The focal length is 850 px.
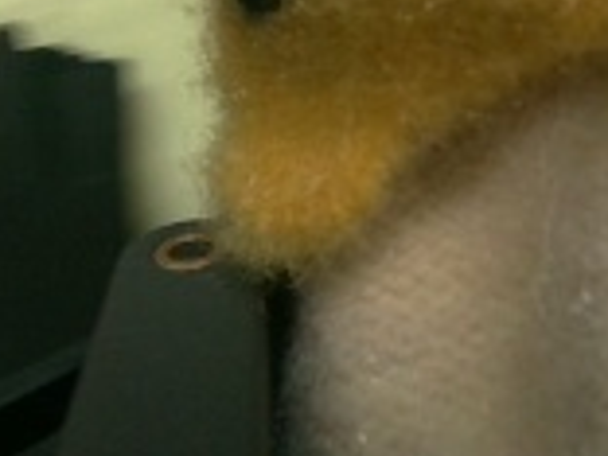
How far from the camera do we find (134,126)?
0.856 feet

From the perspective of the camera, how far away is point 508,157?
0.208 ft

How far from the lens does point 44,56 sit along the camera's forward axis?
0.265 metres

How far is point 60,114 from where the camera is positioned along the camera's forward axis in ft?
0.817

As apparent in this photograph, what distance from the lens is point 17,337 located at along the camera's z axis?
0.748 feet

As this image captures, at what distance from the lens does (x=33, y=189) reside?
0.240 m

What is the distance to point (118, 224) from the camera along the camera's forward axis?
23.8 cm

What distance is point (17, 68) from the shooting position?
0.254 meters
